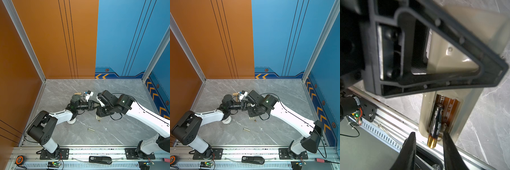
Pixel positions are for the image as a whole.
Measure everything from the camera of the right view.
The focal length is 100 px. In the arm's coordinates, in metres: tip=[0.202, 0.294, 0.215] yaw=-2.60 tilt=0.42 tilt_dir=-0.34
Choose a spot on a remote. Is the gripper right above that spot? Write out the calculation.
Remote: pixel (467, 112)
Spot straight below the gripper: (430, 134)
Offset right in the picture ≈ 0.034 m
Offset up in the picture ≈ 0.026 m
Picture right, in the arm's axes = (cos(yaw), sin(yaw)) = (cos(-2.60), sin(-2.60)) = (-0.857, -0.516)
Picture up, in the arm's axes = (-sin(yaw), cos(yaw)) = (0.516, -0.857)
Move = offset right · picture right + offset up · picture up = 0.034 · (-0.857, -0.516) + 0.026 · (0.516, -0.857) = (-0.016, -0.040) m
Goal = tip + move = (0.202, 0.294) + (-0.016, -0.040) = (0.186, 0.254) m
Length of the move = √((-0.016)² + (-0.040)²) = 0.043 m
Lined up (within 0.02 m)? 0.043 ≥ 0.02, so no
